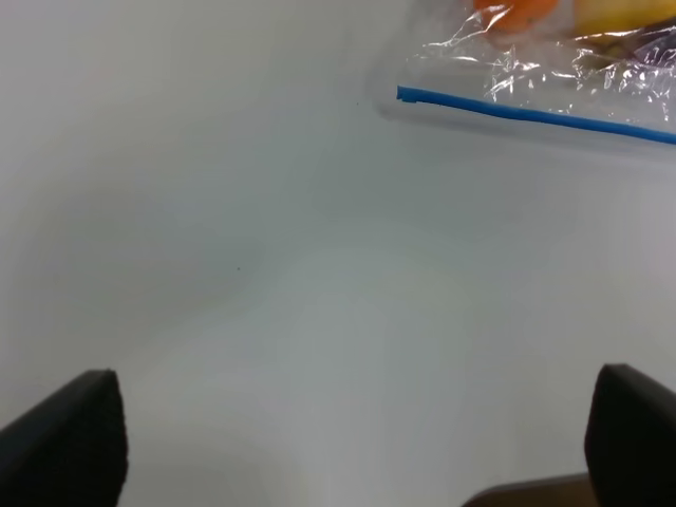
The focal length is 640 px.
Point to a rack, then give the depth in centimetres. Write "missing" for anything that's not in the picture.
missing

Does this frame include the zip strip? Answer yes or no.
Yes

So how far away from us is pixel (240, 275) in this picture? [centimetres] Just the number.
40.8

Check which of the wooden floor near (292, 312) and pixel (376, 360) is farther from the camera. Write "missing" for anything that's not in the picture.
missing

